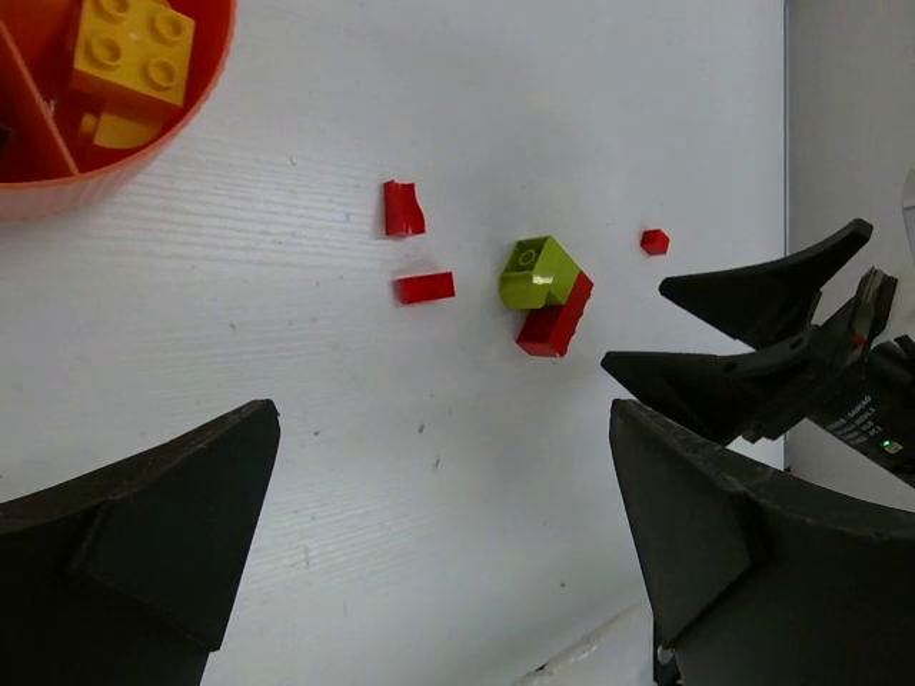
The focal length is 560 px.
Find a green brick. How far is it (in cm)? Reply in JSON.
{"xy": [538, 277], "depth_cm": 37.0}
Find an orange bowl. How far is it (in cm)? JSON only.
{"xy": [72, 177], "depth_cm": 15.8}
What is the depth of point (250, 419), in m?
0.135
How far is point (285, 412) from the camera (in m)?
0.297
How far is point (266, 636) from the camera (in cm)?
29.5
